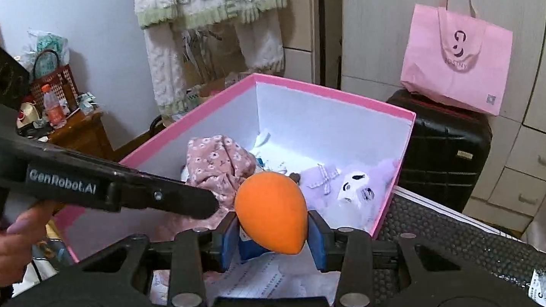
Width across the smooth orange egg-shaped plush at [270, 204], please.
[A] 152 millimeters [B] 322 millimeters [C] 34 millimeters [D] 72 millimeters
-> [C] 34 millimeters
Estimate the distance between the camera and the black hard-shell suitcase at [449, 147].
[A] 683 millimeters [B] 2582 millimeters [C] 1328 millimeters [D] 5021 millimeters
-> [A] 683 millimeters
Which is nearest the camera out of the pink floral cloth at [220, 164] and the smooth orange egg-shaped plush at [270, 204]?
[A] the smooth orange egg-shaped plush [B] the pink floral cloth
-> [A] the smooth orange egg-shaped plush
